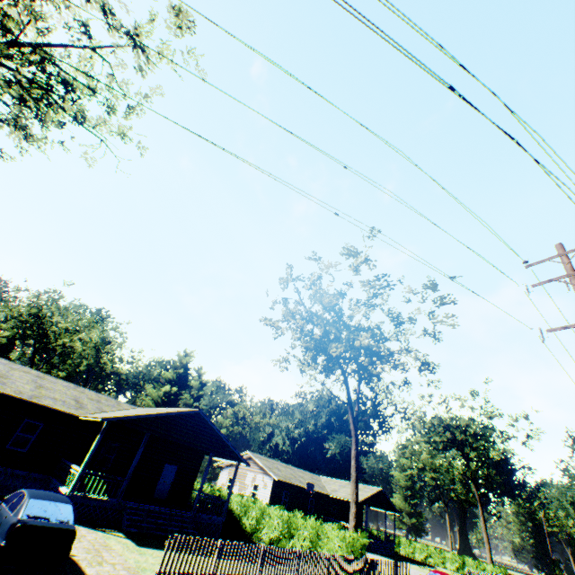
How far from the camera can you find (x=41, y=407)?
18203mm

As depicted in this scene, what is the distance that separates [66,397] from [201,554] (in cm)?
1543

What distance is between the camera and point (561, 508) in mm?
76062

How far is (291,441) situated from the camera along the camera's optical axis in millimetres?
56188

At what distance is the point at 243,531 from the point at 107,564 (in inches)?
632

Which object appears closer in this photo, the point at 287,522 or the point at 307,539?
the point at 307,539

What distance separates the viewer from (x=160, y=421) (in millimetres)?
18375

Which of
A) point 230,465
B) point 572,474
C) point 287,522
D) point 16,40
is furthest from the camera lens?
point 572,474

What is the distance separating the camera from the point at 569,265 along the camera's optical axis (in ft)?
29.7

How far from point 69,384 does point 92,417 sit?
29.8ft

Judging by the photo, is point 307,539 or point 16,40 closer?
point 16,40

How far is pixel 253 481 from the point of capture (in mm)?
35062

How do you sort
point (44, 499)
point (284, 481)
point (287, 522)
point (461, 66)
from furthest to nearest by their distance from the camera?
1. point (284, 481)
2. point (287, 522)
3. point (44, 499)
4. point (461, 66)

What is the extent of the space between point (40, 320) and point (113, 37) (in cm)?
5245

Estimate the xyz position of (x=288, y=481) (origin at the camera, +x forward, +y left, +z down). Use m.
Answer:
(33.56, -0.16, 22.60)

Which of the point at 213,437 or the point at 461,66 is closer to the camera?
the point at 461,66

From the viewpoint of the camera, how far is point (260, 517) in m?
22.7

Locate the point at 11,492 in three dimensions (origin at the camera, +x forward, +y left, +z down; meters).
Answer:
(16.39, 15.75, 11.70)

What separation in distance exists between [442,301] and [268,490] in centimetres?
2862

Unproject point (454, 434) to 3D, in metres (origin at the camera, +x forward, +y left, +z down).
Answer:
(45.56, -26.41, 23.28)

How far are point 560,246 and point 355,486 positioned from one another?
20.8 m

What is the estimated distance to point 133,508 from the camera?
16234mm

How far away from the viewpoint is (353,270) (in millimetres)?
22656
